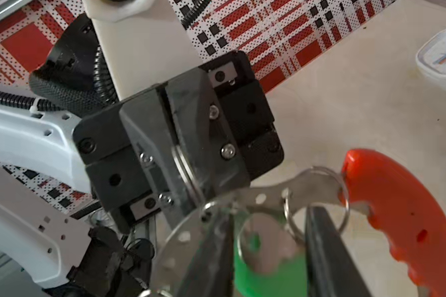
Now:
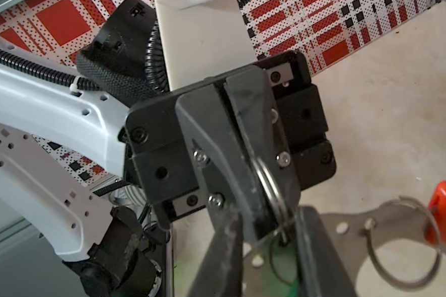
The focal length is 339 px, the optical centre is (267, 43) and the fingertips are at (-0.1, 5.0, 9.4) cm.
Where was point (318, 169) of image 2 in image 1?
[266, 158]
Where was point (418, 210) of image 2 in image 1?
[331, 176]
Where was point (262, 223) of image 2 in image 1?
[185, 203]
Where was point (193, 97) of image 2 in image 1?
[134, 103]
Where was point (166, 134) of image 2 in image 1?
[114, 142]
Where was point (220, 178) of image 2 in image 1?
[160, 174]
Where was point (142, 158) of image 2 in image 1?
[93, 168]
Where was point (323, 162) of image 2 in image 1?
[271, 151]
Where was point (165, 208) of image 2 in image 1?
[124, 214]
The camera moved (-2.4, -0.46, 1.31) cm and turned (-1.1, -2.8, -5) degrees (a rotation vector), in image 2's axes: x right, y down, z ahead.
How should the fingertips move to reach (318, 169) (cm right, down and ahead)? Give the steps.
In image 1: (266, 158)
Lens distortion: small
Corrected for the turn = (266, 158) rotated by (1.1, 2.8, 5) degrees = (273, 151)
Shift in x = 273 - 318 = -45 px
Pixels from centre = 273 - 267 = 6 px
Depth = (focal length * move right - pixels from centre * move ahead) / shift = (339 * (-2.4) - 6 * 1.31) / (-45) = (-813.6 - 7.86) / (-45) = -821.46 / (-45) = 18.3 cm
Right of the camera ≈ 2.7 cm
Down from the camera ≈ 6.4 cm
From the fingertips = (right, down, depth) - fingertips = (2.7, 6.4, 18.3) - (-0.1, 5.0, 9.4) = (2.8, 1.4, 8.9) cm
Between the fingers? no
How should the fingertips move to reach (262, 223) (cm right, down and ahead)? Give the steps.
In image 1: (185, 203)
Lens distortion: small
Corrected for the turn = (185, 203) rotated by (1.1, 2.8, 5) degrees = (190, 186)
Shift in x = 190 - 262 = -72 px
Pixels from centre = 190 - 267 = -77 px
Depth = (focal length * move right - pixels from centre * move ahead) / shift = (339 * (-2.4) - (-77) * 1.31) / (-72) = (-813.6 - (-100.87)) / (-72) = -712.73 / (-72) = 9.9 cm
Right of the camera ≈ -0.2 cm
Down from the camera ≈ 4.9 cm
From the fingertips = (right, down, depth) - fingertips = (-0.2, 4.9, 9.9) - (-0.1, 5.0, 9.4) = (-0.1, -0.1, 0.5) cm
Between the fingers? yes
